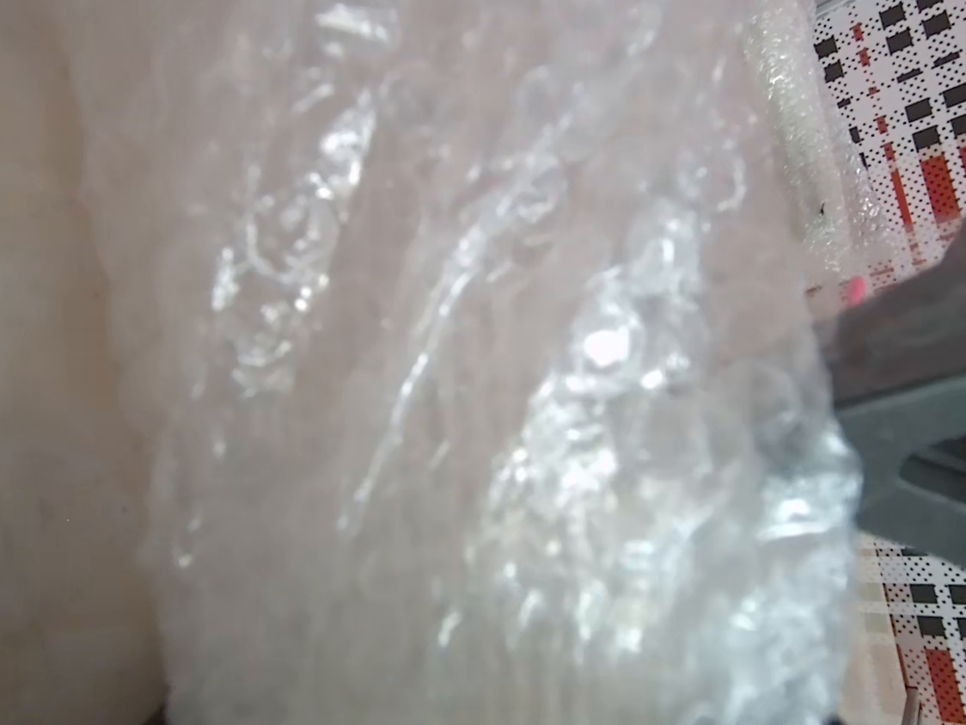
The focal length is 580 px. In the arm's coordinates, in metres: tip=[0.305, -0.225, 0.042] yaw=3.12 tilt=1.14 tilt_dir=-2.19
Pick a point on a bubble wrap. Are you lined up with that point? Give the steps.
Bubble wrap: pixel (466, 145)
Spot straight below the gripper: (359, 656)
Error right in the image: about -0.052 m (measured in the arm's xy plane; from this camera angle, the point appears right of the landing spot)
Error up in the image: about 0.046 m
Image right, in the arm's axes = (cos(yaw), sin(yaw)) = (cos(3.12), sin(3.12)) = (-1.000, 0.022)
Image up, in the arm's axes = (-sin(yaw), cos(yaw)) = (-0.022, -1.000)
Move = error right * image right + error up * image up = -0.052 * (-1.000, 0.022) + 0.046 * (-0.022, -1.000) = (0.051, -0.047) m
New position = tip + move = (0.305, -0.225) + (0.051, -0.047) = (0.356, -0.272) m
Distance to move = sqrt(0.051^2 + (-0.047)^2) = 0.069 m
Lined up (within 0.02 m)? 0.069 >= 0.02, so no
